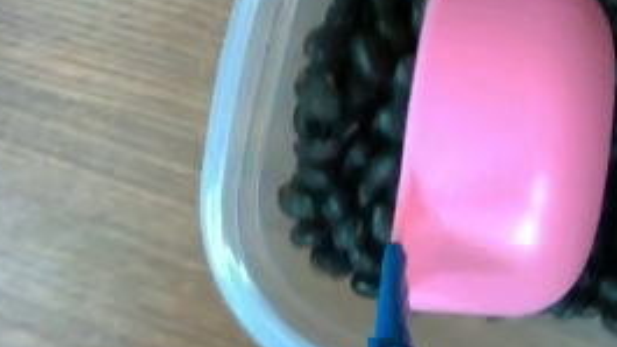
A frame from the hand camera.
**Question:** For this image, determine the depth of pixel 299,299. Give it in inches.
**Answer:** 6.4 in.

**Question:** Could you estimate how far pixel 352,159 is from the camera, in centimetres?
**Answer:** 16.5 cm.

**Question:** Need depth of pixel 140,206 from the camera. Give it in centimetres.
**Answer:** 23.9 cm.

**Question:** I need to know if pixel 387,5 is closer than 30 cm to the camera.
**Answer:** Yes.

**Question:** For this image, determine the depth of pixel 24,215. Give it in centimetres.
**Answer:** 24.9 cm.

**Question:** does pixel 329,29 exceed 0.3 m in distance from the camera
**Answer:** No.

